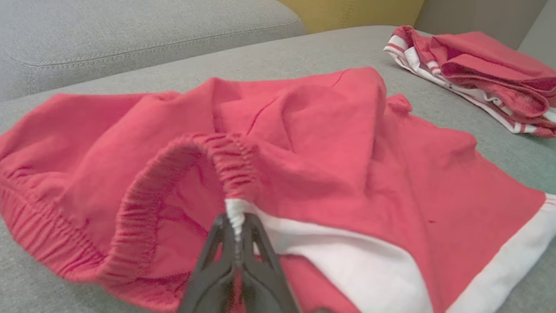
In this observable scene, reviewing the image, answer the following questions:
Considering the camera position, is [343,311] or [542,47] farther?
[542,47]

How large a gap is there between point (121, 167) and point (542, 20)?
1.13m

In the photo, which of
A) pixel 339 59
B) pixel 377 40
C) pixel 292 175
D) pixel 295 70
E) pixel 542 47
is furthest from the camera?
pixel 542 47

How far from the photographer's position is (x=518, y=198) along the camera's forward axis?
0.21m

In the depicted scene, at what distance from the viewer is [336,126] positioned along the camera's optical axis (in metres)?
0.16

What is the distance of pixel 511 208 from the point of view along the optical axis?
0.672 ft

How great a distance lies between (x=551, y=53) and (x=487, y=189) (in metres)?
0.95

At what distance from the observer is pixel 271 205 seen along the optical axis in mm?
112

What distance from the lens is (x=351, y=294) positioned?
94 millimetres

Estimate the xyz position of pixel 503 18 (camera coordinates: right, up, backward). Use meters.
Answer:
(0.487, 0.297, -0.763)

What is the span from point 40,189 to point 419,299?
139 mm

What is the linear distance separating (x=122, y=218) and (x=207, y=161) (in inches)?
1.45

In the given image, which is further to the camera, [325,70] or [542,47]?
[542,47]

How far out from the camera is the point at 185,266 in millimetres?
114

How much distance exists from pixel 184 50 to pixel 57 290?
439 mm

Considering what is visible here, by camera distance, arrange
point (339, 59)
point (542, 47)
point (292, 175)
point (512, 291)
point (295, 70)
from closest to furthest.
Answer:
1. point (292, 175)
2. point (512, 291)
3. point (295, 70)
4. point (339, 59)
5. point (542, 47)

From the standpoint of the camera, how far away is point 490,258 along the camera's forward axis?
171 millimetres

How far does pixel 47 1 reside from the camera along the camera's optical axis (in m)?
0.47

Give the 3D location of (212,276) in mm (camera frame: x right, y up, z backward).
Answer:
(-16, -30, -72)

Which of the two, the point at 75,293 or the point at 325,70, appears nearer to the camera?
the point at 75,293

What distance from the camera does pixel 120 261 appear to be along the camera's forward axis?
0.10 m

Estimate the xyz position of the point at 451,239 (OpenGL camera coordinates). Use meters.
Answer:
(0.092, -0.045, -0.172)

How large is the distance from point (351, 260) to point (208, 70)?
25.5cm
